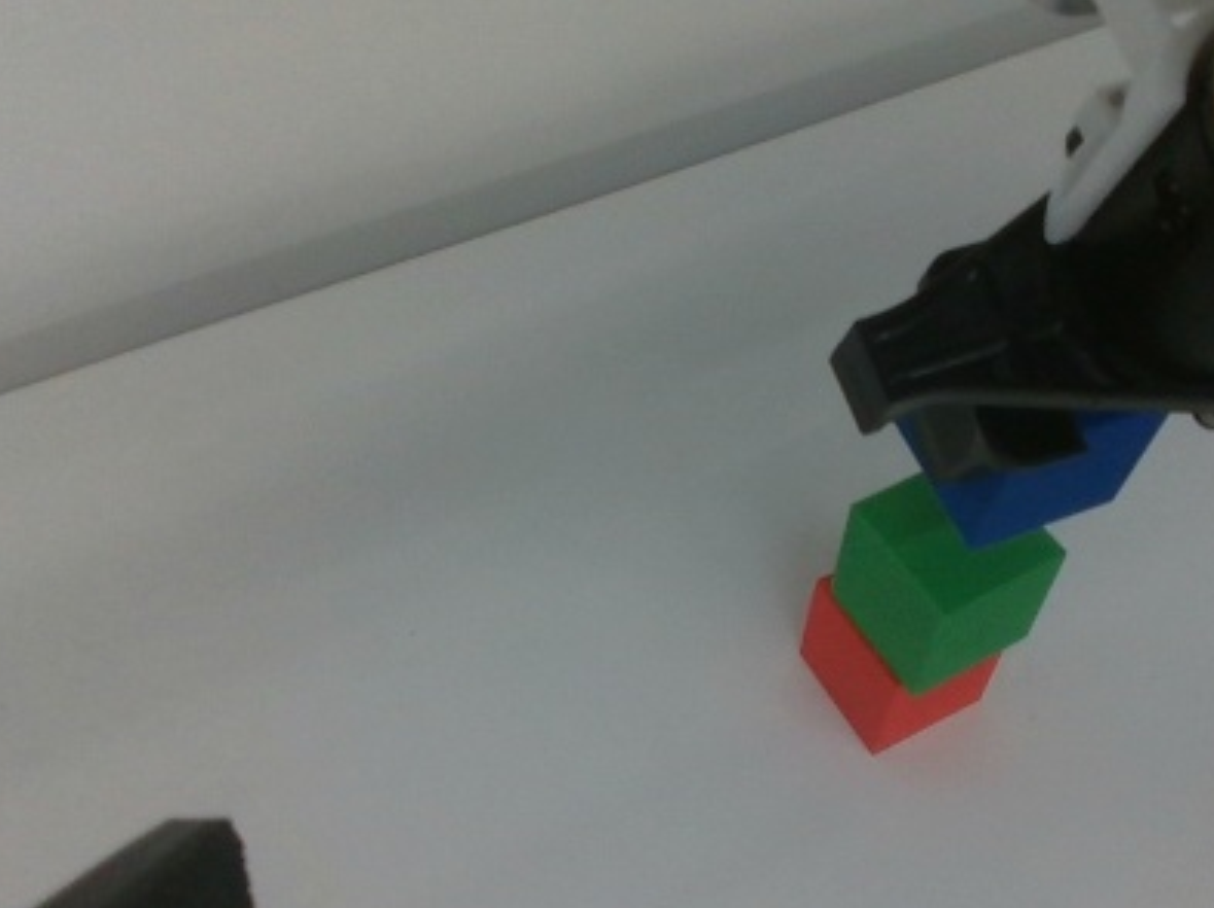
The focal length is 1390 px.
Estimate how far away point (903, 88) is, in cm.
80.1
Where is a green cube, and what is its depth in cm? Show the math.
Pixel: (943, 600)
Edges: (841, 550), (1024, 632)
Apparent size = √((1024 − 841)² + (632 − 550)²) = 201 px
Actual size ≈ 6.5 cm
Depth = focal length × actual size ÷ apparent size = 1390 × 6.5 ÷ 201 = 45.0 cm
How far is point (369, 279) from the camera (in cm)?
61.4
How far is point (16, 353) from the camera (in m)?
0.621
